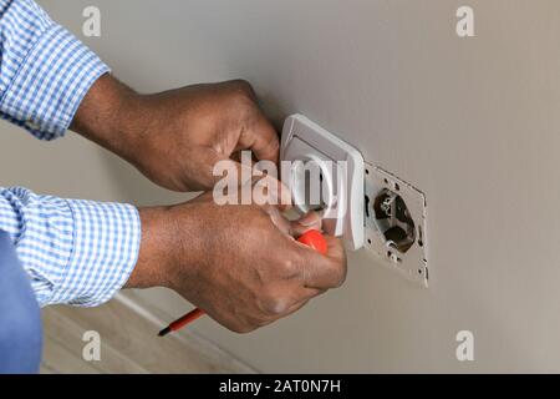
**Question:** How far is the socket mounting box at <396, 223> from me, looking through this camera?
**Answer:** ~109.3 centimetres

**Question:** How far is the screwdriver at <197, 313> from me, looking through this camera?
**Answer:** ~115.5 centimetres

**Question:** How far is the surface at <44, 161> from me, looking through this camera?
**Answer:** ~153.9 centimetres

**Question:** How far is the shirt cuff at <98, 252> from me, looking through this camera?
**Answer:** ~104.3 centimetres

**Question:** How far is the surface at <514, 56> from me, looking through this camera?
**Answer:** ~91.8 centimetres

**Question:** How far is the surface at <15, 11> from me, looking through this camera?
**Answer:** ~112.6 centimetres

